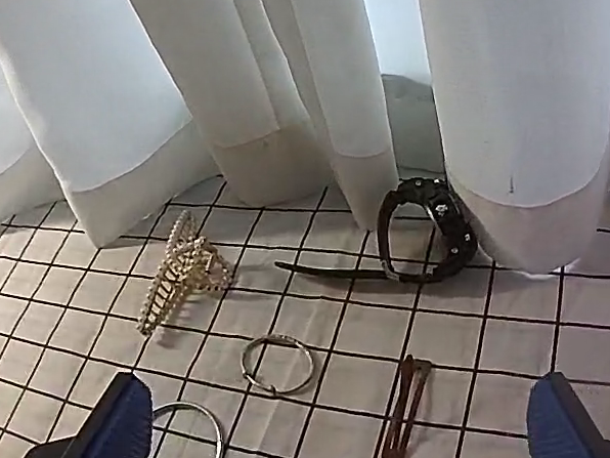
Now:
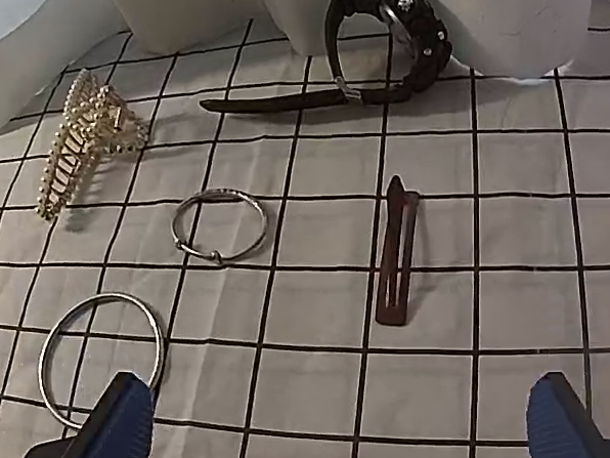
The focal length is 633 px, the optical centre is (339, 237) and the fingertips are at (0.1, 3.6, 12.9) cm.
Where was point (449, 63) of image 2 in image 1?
[476, 254]
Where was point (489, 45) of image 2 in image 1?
[507, 247]
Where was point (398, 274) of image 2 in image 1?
[403, 425]
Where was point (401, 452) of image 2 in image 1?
out of view
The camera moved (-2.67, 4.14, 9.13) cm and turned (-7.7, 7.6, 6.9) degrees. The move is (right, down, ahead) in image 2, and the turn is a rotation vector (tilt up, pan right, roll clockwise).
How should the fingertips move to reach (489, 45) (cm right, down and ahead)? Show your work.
Match in image 1: (507, 247)
Lens distortion: too large to triangulate
Depth by eye ≈ 30.5 cm
Right of the camera ≈ 7.6 cm
Down from the camera ≈ -9.8 cm
From the fingertips = (right, down, depth) − fingertips = (7.6, -9.8, 30.5) − (0.1, 3.6, 12.9) = (7.5, -13.4, 17.6) cm
Between the fingers? no
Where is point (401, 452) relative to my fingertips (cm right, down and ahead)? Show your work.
Match in image 1: out of view, so can't triangulate
Depth by eye ≈ 24.0 cm
Right of the camera ≈ 2.5 cm
Down from the camera ≈ 8.5 cm
From the fingertips = (right, down, depth) − fingertips = (2.5, 8.5, 24.0) − (0.1, 3.6, 12.9) = (2.4, 4.9, 11.1) cm
Between the fingers? no
